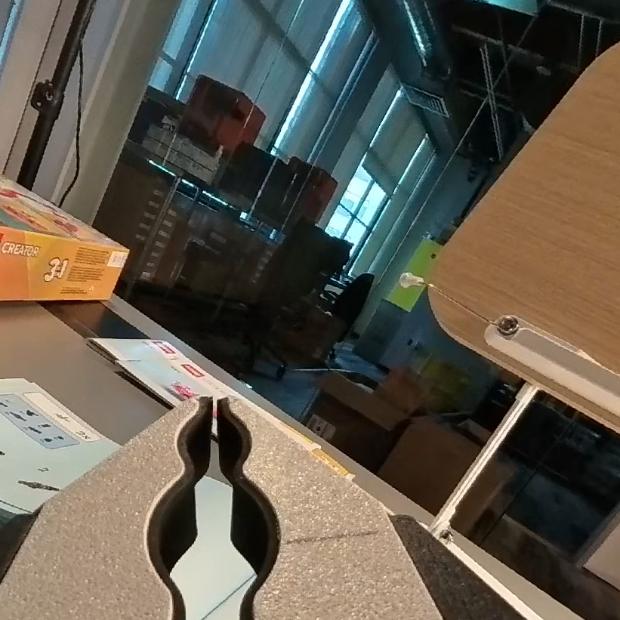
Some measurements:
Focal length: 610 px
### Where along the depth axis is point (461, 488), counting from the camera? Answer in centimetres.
The photo places point (461, 488) at a depth of 42 cm.

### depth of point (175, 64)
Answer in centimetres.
By my estimate, point (175, 64) is 452 cm from the camera.

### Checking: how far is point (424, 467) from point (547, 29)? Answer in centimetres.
Between point (424, 467) and point (547, 29), the distance is 367 cm.

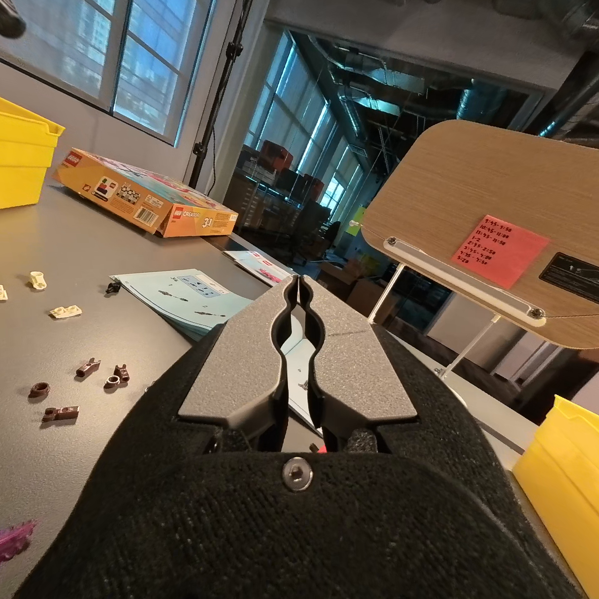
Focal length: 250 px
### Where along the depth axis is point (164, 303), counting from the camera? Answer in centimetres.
The photo places point (164, 303) at a depth of 27 cm.

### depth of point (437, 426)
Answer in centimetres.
By my estimate, point (437, 426) is 6 cm from the camera.

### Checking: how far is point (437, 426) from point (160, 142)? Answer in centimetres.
Between point (437, 426) and point (160, 142), the distance is 376 cm.

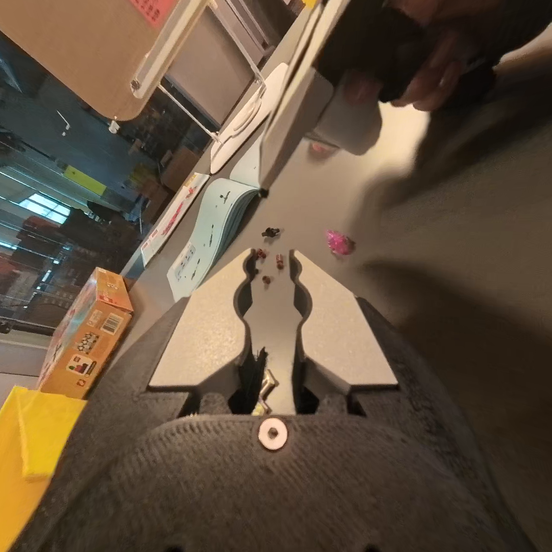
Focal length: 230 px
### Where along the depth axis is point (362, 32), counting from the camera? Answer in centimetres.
The photo places point (362, 32) at a depth of 10 cm.

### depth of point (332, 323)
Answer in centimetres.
By my estimate, point (332, 323) is 8 cm from the camera.

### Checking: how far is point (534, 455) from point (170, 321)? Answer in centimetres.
Between point (534, 455) and point (170, 321), the distance is 14 cm.

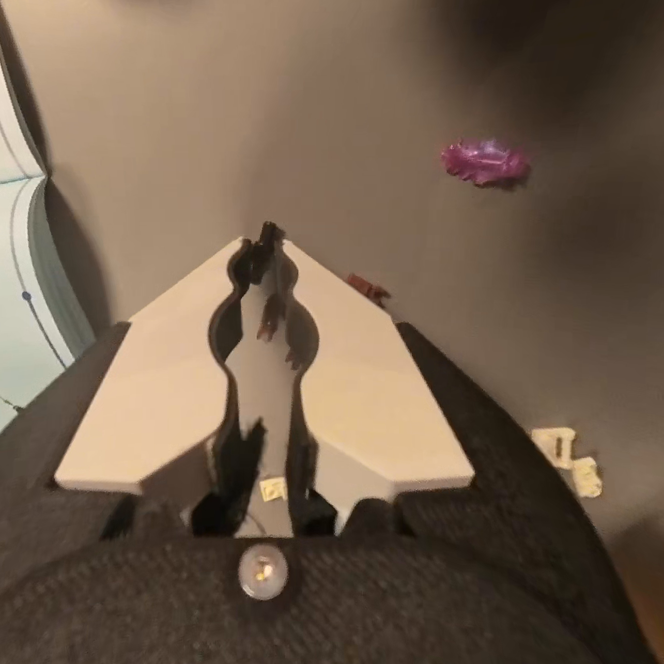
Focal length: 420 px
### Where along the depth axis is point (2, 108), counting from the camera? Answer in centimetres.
The photo places point (2, 108) at a depth of 12 cm.

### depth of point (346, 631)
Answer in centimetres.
By my estimate, point (346, 631) is 5 cm from the camera.

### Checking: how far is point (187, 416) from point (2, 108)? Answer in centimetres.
Between point (187, 416) and point (2, 108), the distance is 13 cm.

